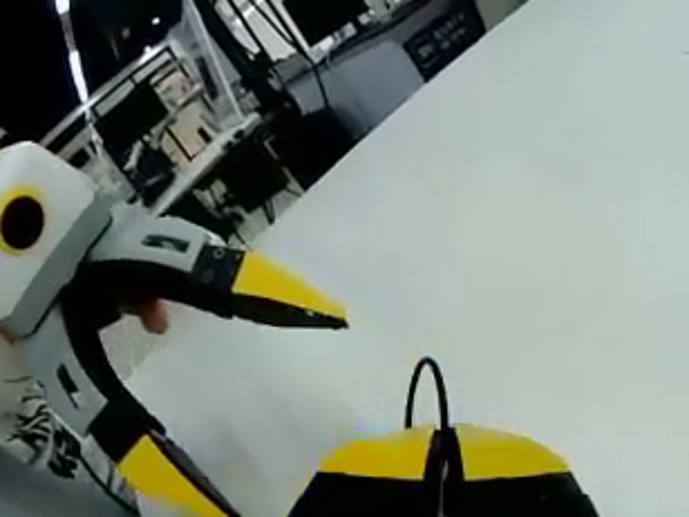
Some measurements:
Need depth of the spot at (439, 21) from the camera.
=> The distance between the lens and the spot at (439, 21) is 1927 mm.
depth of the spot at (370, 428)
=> The scene depth at the spot at (370, 428) is 247 mm.
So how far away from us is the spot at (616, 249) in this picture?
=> The spot at (616, 249) has a depth from the camera of 222 mm.
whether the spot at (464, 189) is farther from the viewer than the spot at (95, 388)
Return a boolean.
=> true
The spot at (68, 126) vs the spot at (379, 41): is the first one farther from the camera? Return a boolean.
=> true
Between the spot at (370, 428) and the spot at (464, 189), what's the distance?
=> The vector from the spot at (370, 428) to the spot at (464, 189) has a length of 218 mm.
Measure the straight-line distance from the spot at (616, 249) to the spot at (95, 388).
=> Measured point to point, the spot at (616, 249) and the spot at (95, 388) are 262 mm apart.
